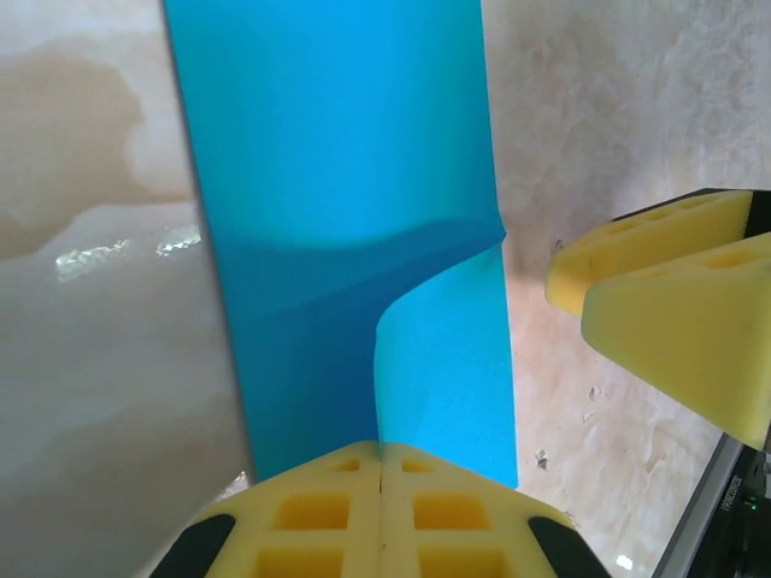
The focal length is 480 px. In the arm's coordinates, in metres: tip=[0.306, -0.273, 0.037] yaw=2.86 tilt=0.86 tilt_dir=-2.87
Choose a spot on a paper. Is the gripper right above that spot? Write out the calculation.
Paper: pixel (337, 181)
Where the gripper would land: (319, 439)
Error right in the picture ≈ 0.005 m
Error up in the picture ≈ 0.060 m
Picture right, in the arm's axes = (cos(yaw), sin(yaw)) = (cos(2.86), sin(2.86)) = (-0.961, 0.278)
Picture up, in the arm's axes = (-sin(yaw), cos(yaw)) = (-0.278, -0.961)
Move = error right * picture right + error up * picture up = 0.005 * (-0.961, 0.278) + 0.060 * (-0.278, -0.961) = (-0.021, -0.056) m
New position = tip + move = (0.306, -0.273) + (-0.021, -0.056) = (0.285, -0.329) m
Distance to move = sqrt((-0.021)^2 + (-0.056)^2) = 0.060 m
Lined up (within 0.02 m)? 0.060 >= 0.02, so no
